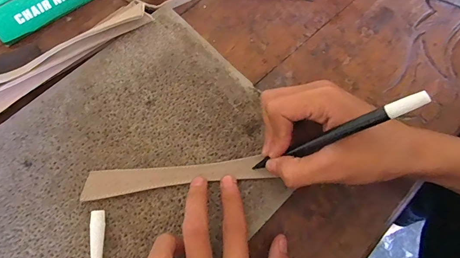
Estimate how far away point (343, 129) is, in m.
0.23
